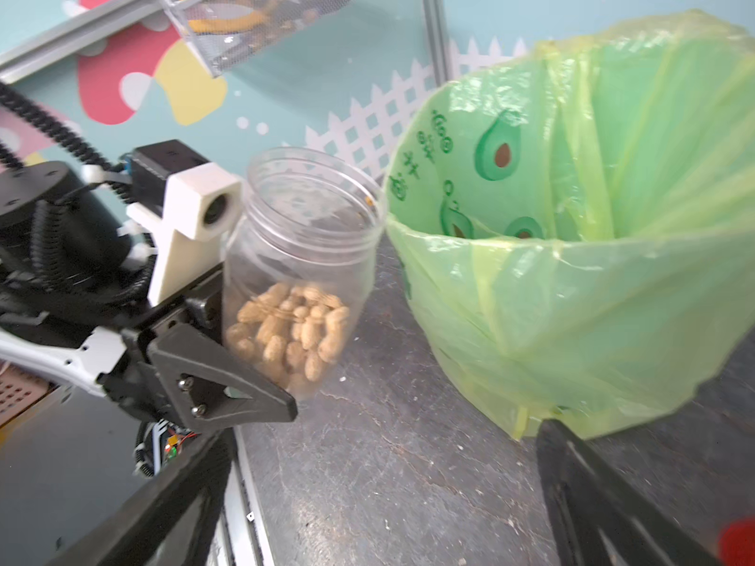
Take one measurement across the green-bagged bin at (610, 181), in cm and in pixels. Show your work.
Real size ≈ 26.8 cm
Opposite edges: (540, 44), (691, 394)
Size in pixels = sqrt((691 - 540)^2 + (394 - 44)^2) = 381 px
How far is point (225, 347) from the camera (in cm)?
17.9
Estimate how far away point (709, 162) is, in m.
0.187
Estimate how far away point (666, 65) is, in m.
0.228
